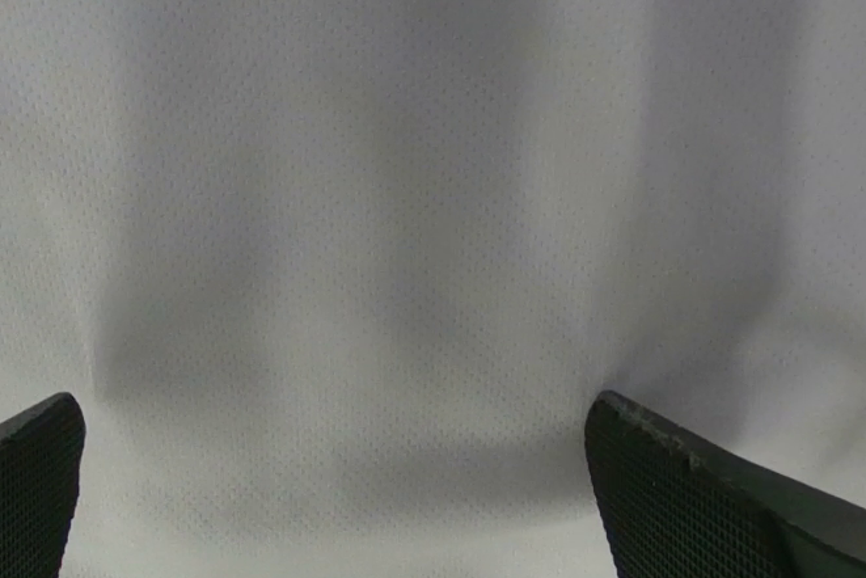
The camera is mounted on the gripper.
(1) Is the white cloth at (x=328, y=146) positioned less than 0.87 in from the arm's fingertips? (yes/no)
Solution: No
